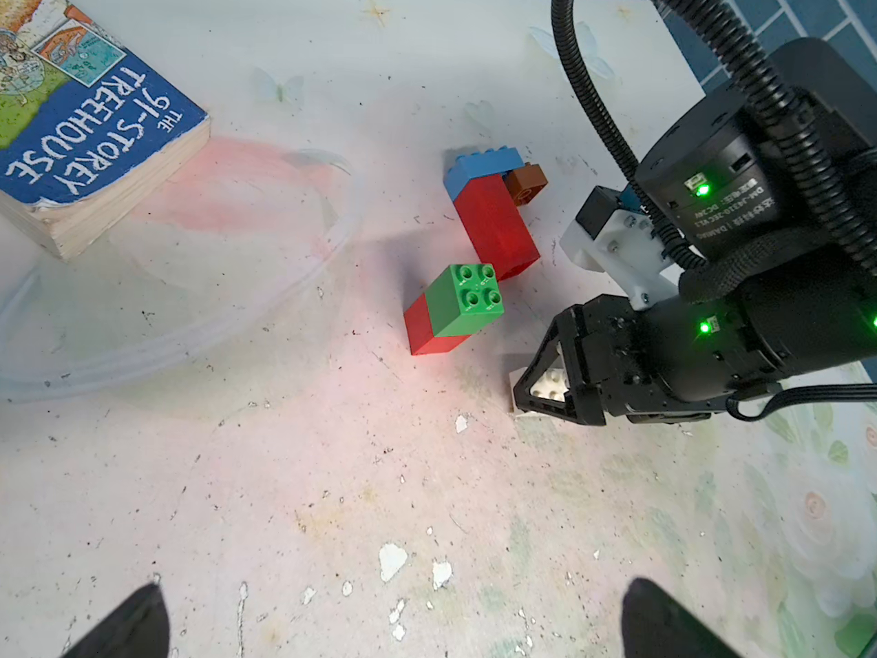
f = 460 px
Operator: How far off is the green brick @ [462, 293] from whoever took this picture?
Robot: Around 282 millimetres.
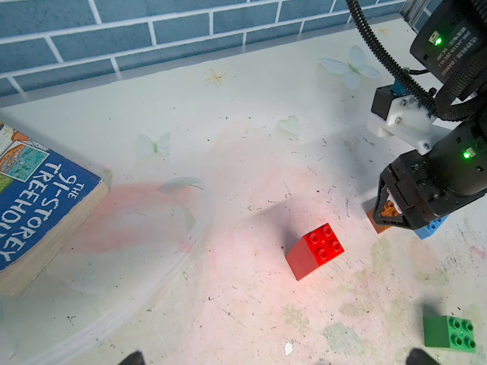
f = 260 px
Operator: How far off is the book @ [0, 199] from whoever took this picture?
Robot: Around 259 millimetres.
